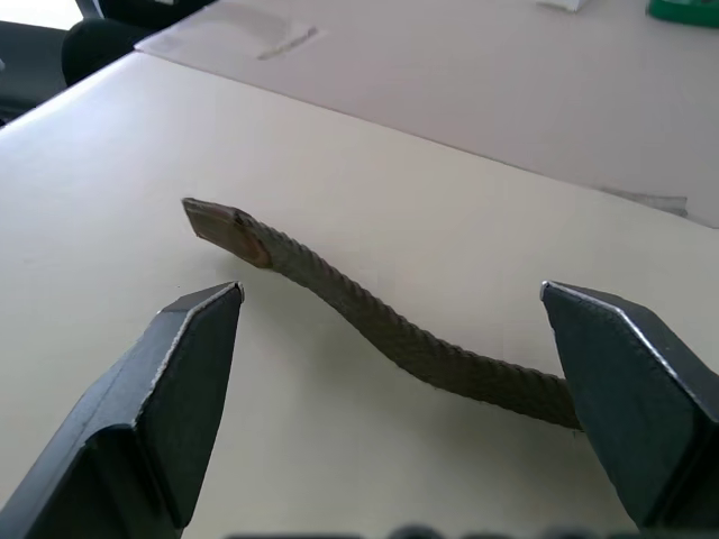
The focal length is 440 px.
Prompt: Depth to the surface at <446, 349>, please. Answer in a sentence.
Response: The photo places the surface at <446, 349> at a depth of 13.5 centimeters.

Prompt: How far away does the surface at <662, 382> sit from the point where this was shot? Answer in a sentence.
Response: By my estimate, the surface at <662, 382> is 6.4 centimeters from the camera.

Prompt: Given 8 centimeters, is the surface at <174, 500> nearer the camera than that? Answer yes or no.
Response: Yes

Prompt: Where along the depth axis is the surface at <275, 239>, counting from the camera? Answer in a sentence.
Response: The range from the camera to the surface at <275, 239> is 14.4 centimeters.

